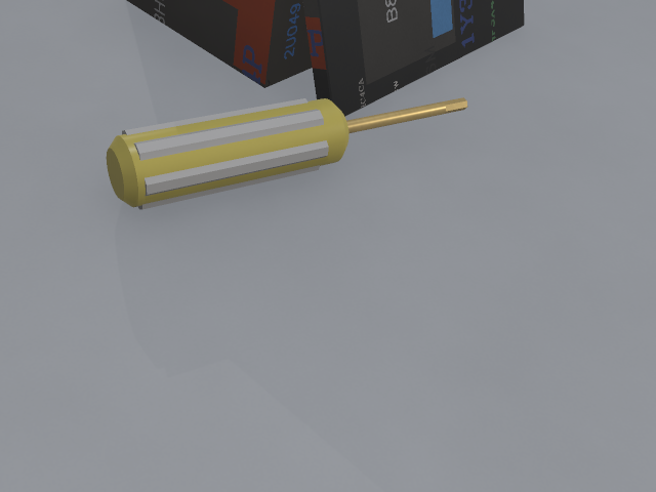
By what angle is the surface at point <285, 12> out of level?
about 90°
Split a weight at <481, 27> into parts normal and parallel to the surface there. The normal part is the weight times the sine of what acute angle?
about 21°
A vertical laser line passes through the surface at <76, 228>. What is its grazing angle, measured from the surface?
about 90°
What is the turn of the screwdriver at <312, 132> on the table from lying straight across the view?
about 30°
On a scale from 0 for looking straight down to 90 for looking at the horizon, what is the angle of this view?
about 49°
